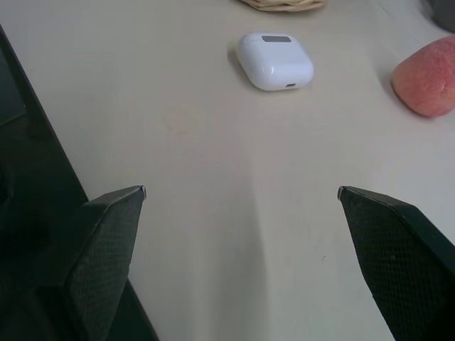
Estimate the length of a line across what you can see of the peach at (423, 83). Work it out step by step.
Real span: about 5.8 cm
Opposite edges: (423, 47), (423, 115)
Apparent span = 115 - 47 = 68 px
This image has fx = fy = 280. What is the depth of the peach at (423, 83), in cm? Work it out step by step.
Depth = focal length * real span / apparent span = 280 * 5.8 / 68 = 23.9 cm
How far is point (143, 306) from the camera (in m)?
0.116
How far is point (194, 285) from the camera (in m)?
0.126
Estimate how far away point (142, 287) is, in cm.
11.8
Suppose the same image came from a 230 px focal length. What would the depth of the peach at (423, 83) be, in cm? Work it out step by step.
Depth = focal length * real span / apparent span = 230 * 5.8 / 68 = 19.6 cm
